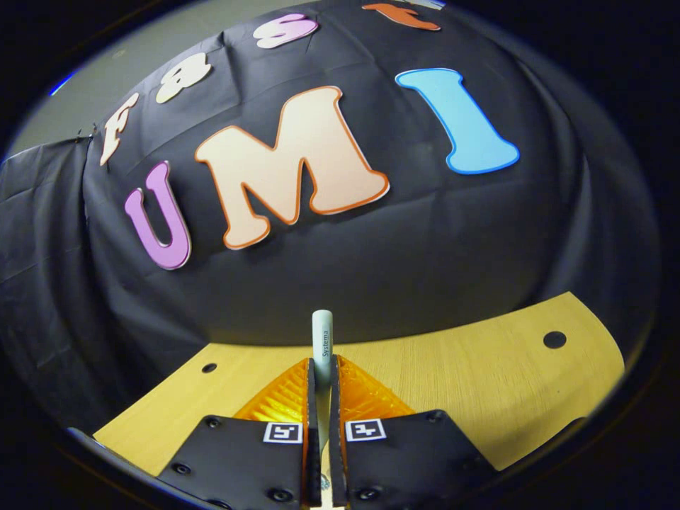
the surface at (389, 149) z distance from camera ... 36.5 cm.
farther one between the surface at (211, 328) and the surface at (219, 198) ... The surface at (211, 328).
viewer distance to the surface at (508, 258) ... 37.4 cm.
